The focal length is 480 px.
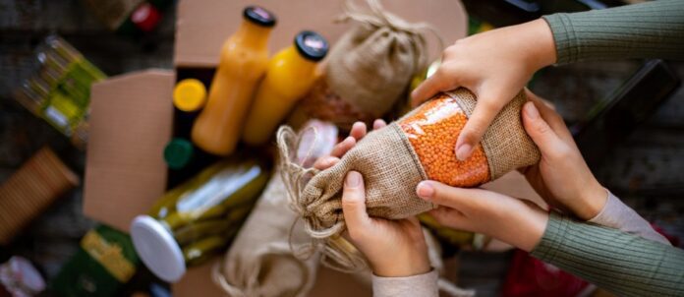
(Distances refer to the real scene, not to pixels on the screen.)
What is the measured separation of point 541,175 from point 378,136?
0.19m

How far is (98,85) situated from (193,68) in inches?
7.6

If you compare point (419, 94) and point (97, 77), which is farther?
point (97, 77)

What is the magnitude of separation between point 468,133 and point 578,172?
14cm

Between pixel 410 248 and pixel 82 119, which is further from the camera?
pixel 82 119

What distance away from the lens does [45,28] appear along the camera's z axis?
1043mm

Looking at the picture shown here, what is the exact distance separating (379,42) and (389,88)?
6 cm

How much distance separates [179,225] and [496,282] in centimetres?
66

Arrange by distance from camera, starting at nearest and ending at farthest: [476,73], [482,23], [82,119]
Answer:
[476,73] → [482,23] → [82,119]

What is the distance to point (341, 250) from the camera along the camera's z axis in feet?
1.80

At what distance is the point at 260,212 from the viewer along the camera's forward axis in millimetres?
673

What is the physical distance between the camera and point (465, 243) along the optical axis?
0.72m

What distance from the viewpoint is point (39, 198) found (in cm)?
99

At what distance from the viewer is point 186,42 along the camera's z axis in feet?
2.45

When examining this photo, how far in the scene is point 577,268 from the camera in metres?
0.49

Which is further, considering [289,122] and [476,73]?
[289,122]

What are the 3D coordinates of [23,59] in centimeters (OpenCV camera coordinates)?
(-70, -19, 105)

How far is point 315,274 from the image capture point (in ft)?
2.20

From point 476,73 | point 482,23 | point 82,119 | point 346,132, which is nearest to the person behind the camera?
point 476,73

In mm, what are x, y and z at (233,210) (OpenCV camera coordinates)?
(-163, 94, 722)

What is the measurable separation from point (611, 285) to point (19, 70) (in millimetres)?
1169

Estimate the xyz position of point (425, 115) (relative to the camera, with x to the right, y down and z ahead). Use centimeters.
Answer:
(8, -3, 44)

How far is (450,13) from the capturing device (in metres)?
0.72
